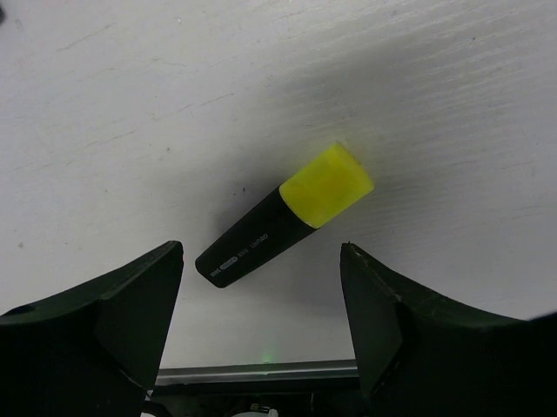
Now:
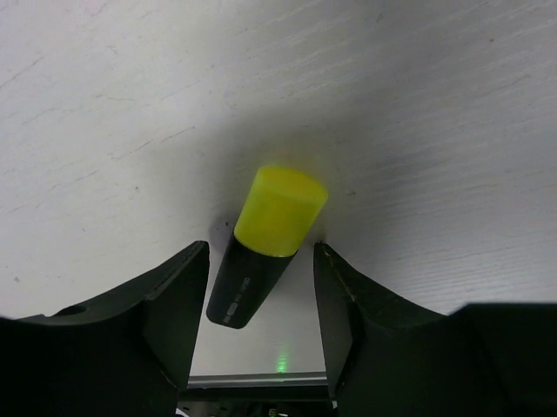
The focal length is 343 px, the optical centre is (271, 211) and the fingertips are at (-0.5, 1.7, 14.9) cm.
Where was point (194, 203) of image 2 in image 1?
[217, 167]
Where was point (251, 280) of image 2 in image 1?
[268, 238]
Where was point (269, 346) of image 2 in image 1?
[253, 336]
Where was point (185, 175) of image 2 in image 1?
[215, 139]
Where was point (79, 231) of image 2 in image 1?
[101, 192]
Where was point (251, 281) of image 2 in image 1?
[266, 240]
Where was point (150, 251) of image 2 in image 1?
[164, 216]
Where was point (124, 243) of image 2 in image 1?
[142, 207]
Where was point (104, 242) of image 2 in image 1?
[123, 205]
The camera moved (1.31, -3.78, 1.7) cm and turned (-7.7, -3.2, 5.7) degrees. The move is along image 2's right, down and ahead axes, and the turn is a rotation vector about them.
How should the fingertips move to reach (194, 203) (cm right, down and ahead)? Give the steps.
In image 1: (217, 167)
Lens distortion: small
Corrected for the turn = (217, 167) rotated by (7.7, 3.2, -5.7) degrees = (229, 124)
Shift in y = 124 - 203 = -79 px
Pixels from centre = 124 - 211 = -87 px
Depth = (focal length * move down - pixels from centre * move ahead) / shift = (343 * (-3.78) - (-87) * 1.7) / (-79) = (-1296.54 - (-147.9)) / (-79) = -1148.64 / (-79) = 14.5 cm
Right of the camera = (x - centre x) * depth / focal length = (194 - 271) * 14.5 / 343 = -3.3 cm
Down from the camera = (y - centre y) * depth / focal length = (203 - 211) * 14.5 / 343 = -0.3 cm
Offset = (right, down, depth) - fingertips = (-3.3, -0.3, 14.5) - (-0.5, 1.7, 14.9) = (-2.8, -2.0, -0.4) cm
Between the fingers? maybe
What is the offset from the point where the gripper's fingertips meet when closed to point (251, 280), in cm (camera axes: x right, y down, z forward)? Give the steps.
In image 1: (268, 238)
Lens distortion: small
Corrected for the turn = (268, 238) rotated by (7.7, 3.2, -5.7) degrees = (288, 191)
Shift in y = 191 - 280 = -89 px
Pixels from centre = 191 - 211 = -20 px
Depth = (focal length * move down - pixels from centre * move ahead) / shift = (343 * (-3.78) - (-20) * 1.7) / (-89) = (-1296.54 - (-34)) / (-89) = -1262.54 / (-89) = 14.2 cm
Right of the camera = (x - centre x) * depth / focal length = (251 - 271) * 14.2 / 343 = -0.8 cm
Down from the camera = (y - centre y) * depth / focal length = (280 - 211) * 14.2 / 343 = 2.9 cm
Offset = (right, down, depth) - fingertips = (-0.8, 2.9, 14.2) - (-0.5, 1.7, 14.9) = (-0.3, 1.2, -0.7) cm
Between the fingers? yes
